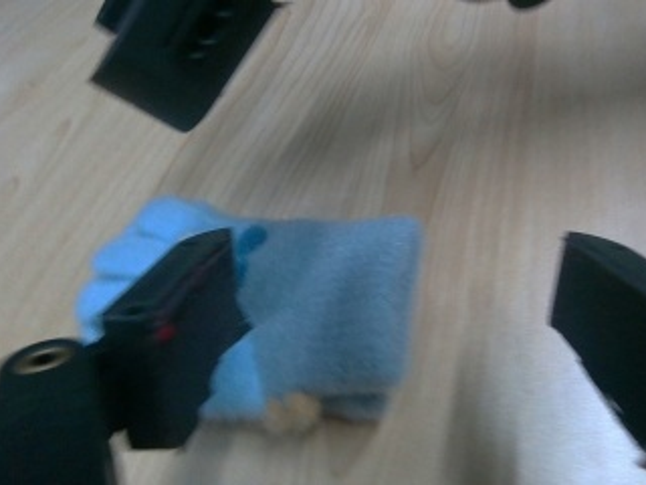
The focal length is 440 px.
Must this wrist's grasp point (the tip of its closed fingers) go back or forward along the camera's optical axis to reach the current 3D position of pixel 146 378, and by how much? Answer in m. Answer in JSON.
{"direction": "back", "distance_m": 0.043}

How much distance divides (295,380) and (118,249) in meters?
0.092

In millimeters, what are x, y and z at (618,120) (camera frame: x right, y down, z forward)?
(134, -56, 189)

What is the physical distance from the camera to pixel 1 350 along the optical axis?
0.188 m

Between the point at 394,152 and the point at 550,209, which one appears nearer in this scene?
the point at 550,209

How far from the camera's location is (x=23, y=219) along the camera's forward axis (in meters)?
0.236

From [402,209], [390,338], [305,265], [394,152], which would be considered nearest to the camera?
[390,338]

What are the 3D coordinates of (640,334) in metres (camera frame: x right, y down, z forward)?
(0.052, 0.015, 0.067)

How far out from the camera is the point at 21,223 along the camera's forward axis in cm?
23.4

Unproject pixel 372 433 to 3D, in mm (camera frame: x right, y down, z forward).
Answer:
(16, 59, 135)

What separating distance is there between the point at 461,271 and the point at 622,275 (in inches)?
3.54

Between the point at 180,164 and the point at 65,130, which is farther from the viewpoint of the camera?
the point at 65,130

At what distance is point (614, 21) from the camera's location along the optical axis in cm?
23.1

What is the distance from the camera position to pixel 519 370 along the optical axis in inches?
5.36

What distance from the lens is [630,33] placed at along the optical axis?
222mm

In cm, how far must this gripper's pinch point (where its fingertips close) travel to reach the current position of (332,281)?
4.2

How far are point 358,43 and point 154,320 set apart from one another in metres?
0.247

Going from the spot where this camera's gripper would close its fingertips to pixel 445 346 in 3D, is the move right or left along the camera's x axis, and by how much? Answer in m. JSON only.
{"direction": "right", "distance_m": 0.024}

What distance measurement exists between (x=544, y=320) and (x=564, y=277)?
6.3cm

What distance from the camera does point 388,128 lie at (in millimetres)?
218

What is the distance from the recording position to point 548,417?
0.126 metres

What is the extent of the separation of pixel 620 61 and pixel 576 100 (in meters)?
0.039

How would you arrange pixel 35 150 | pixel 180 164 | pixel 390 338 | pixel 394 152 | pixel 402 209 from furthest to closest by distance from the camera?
pixel 35 150
pixel 180 164
pixel 394 152
pixel 402 209
pixel 390 338

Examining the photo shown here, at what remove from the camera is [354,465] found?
131mm

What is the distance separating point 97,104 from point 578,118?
28.1 cm

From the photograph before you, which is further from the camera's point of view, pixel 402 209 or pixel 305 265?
pixel 402 209

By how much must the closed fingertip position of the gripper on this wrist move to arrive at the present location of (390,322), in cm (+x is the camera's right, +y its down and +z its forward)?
(0.3, 1.8, 2.5)
